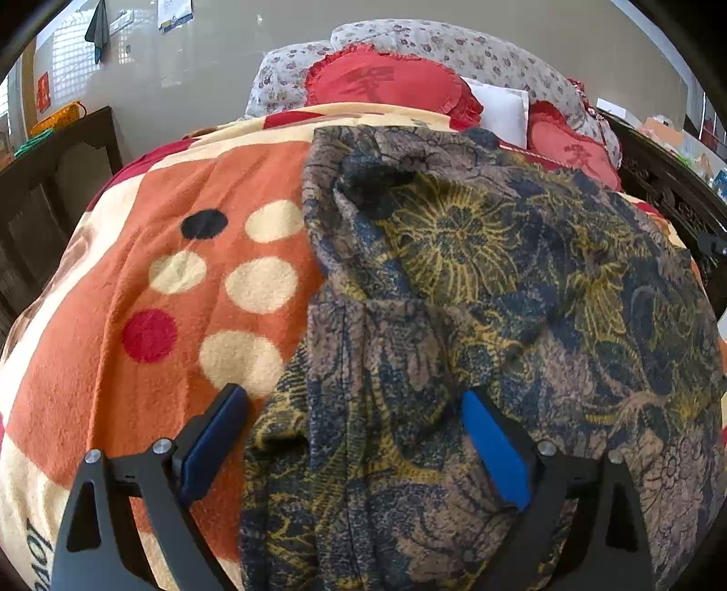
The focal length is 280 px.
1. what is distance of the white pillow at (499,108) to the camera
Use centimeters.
About 50.7 centimetres.
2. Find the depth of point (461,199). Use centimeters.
About 14.9 centimetres.
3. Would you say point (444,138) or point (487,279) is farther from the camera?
Point (444,138).
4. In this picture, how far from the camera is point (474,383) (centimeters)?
About 11.0 centimetres.
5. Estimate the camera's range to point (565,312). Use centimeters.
About 12.6 centimetres.
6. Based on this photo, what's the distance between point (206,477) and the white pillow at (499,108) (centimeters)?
About 84.5 centimetres.
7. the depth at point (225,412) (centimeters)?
About 8.8 centimetres.
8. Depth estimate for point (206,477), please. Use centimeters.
About 6.9 centimetres.
